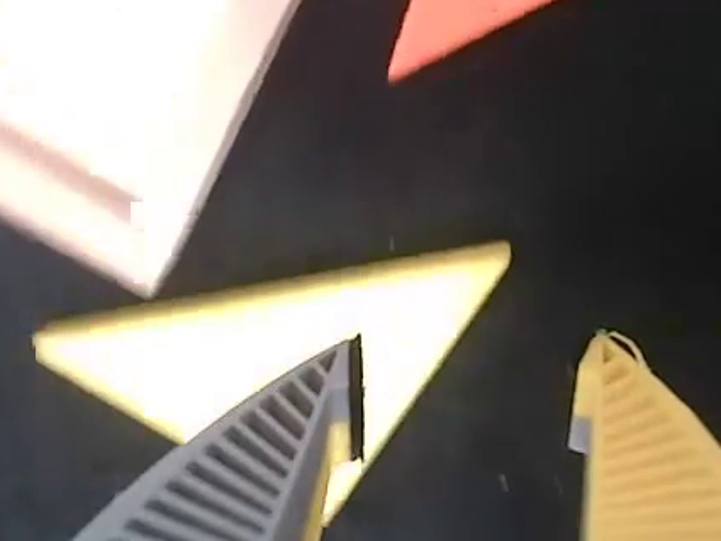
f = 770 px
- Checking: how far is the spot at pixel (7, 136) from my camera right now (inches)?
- Depth: 6.0 inches.
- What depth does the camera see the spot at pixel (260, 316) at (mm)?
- Estimated at 159 millimetres.
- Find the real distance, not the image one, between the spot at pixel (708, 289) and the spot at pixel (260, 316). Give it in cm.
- Around 8.8 centimetres, point to point.
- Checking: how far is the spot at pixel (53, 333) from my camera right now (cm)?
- The camera is 16.8 centimetres from the spot at pixel (53, 333).
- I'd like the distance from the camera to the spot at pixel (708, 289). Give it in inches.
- It's about 5.7 inches away.
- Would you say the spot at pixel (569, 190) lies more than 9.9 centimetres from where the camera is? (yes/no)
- yes
